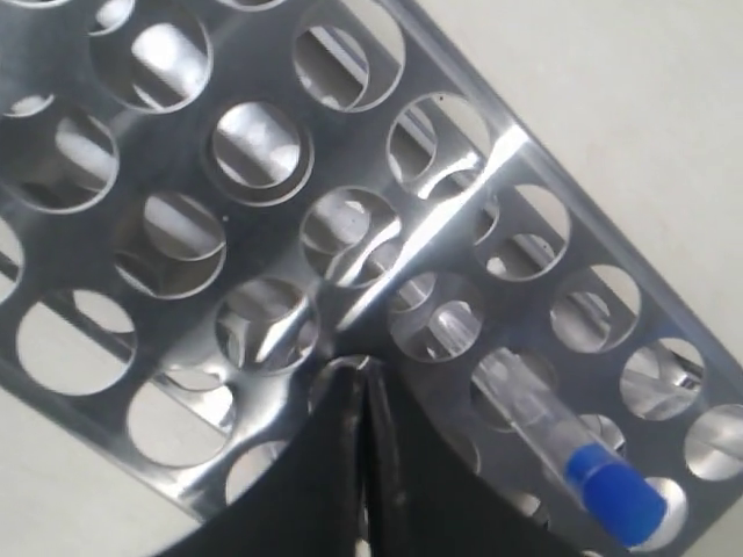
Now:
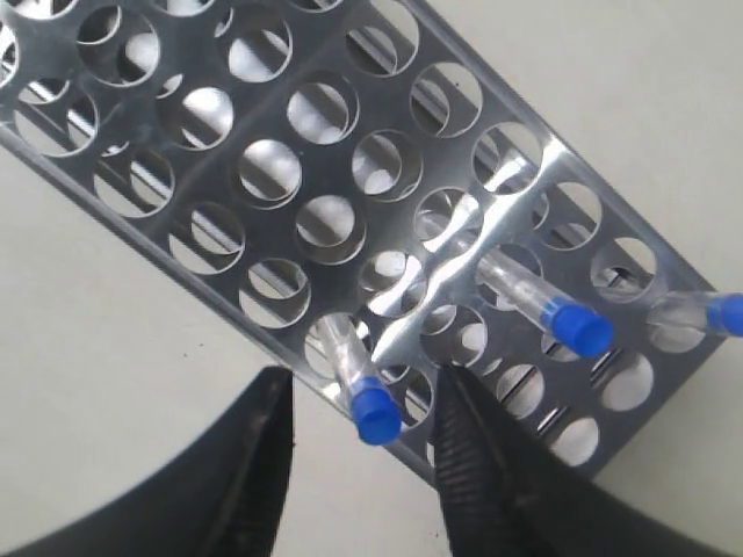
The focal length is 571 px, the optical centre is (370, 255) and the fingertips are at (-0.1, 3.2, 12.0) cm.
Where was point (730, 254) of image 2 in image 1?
out of view
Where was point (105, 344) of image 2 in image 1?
out of view
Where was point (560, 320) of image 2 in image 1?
[596, 488]
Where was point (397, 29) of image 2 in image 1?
[375, 37]
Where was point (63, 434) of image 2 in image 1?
out of view
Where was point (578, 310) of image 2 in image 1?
[622, 473]
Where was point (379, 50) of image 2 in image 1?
[349, 55]
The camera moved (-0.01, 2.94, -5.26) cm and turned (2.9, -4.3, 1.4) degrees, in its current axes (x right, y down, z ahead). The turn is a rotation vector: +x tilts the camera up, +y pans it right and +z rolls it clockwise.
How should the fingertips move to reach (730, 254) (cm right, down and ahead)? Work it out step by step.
In image 1: out of view, so can't triangulate
Estimated depth ~ 28.2 cm
Right of the camera ~ 17.6 cm
Down from the camera ~ 0.0 cm
From the fingertips = (right, down, depth) - fingertips = (17.6, 0.0, 28.2) - (-0.1, 3.2, 12.0) = (17.7, -3.2, 16.2) cm
Between the fingers? no
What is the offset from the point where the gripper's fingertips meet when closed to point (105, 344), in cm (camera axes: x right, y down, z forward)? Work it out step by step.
In image 1: out of view, so can't triangulate
Estimated depth ~ 25.4 cm
Right of the camera = (x - centre x) * depth / focal length = (105 - 370) * 25.4 / 571 = -11.8 cm
Down from the camera = (y - centre y) * depth / focal length = (344 - 255) * 25.4 / 571 = 4.0 cm
From the fingertips = (right, down, depth) - fingertips = (-11.8, 4.0, 25.4) - (-0.1, 3.2, 12.0) = (-11.7, 0.8, 13.4) cm
Between the fingers? no
